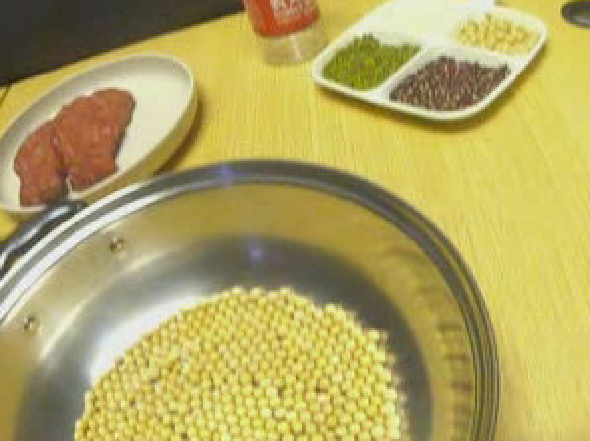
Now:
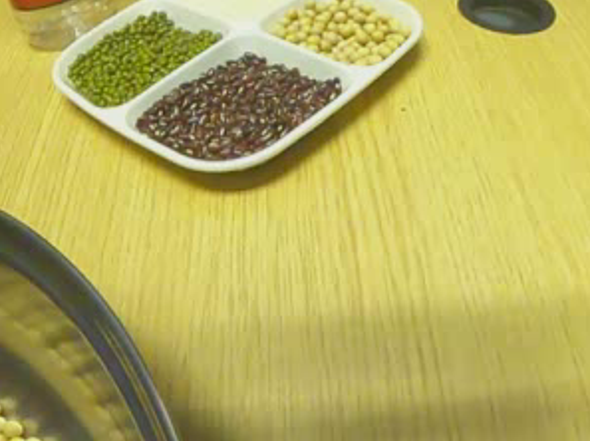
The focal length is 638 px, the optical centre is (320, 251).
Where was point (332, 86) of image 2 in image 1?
[503, 69]
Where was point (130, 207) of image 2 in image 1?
[397, 151]
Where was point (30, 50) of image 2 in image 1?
[269, 65]
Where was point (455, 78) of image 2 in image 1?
[573, 59]
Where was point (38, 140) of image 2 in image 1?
[311, 118]
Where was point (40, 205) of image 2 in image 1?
[333, 158]
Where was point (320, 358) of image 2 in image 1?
[540, 206]
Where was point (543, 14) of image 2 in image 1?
out of view
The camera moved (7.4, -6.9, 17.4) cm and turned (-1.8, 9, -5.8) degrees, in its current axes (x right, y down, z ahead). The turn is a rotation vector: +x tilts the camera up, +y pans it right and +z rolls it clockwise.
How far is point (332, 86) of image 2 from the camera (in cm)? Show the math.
Match in image 1: (503, 69)
Lens distortion: too large to triangulate
Estimated depth ≈ 26.5 cm
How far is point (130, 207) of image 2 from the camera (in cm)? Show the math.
Match in image 1: (397, 151)
Lens distortion: too large to triangulate
Estimated depth ≈ 25.2 cm
